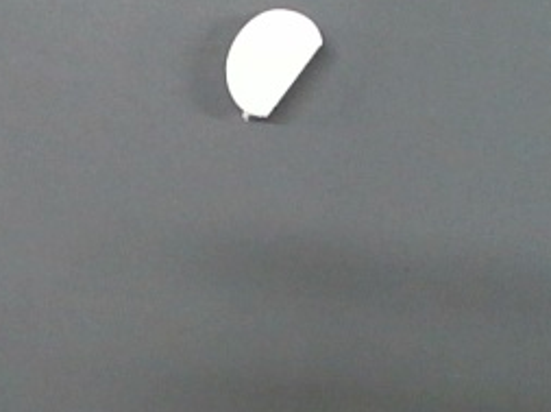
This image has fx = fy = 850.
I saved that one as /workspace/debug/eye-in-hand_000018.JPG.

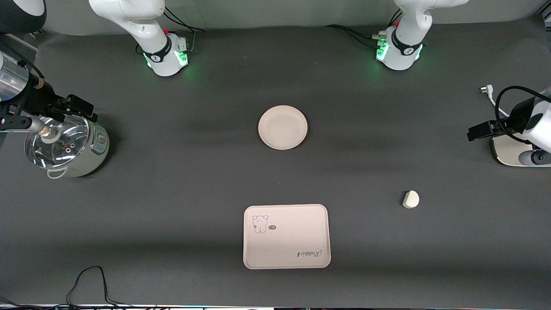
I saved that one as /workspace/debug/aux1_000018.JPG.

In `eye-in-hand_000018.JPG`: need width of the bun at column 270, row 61 4.5 cm
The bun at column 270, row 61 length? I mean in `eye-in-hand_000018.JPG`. 6.5 cm
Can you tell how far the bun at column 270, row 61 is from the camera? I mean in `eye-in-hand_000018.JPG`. 49.3 cm
